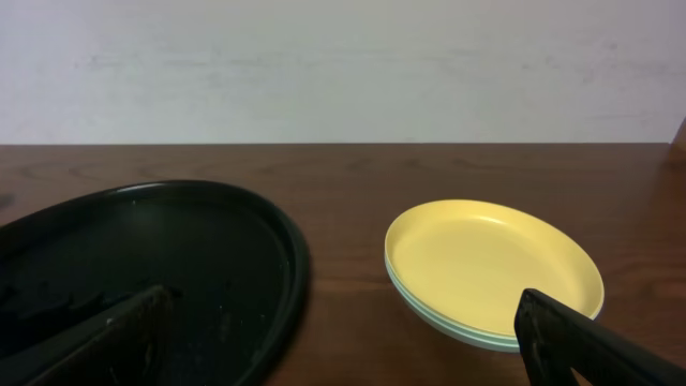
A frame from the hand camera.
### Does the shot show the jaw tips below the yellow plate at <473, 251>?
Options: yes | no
yes

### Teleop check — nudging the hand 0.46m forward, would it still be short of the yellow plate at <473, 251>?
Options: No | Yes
No

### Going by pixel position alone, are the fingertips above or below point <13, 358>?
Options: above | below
above

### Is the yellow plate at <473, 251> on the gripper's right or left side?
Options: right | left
right

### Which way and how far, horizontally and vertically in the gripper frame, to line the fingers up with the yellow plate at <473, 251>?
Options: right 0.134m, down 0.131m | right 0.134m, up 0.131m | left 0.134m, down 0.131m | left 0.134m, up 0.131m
right 0.134m, down 0.131m

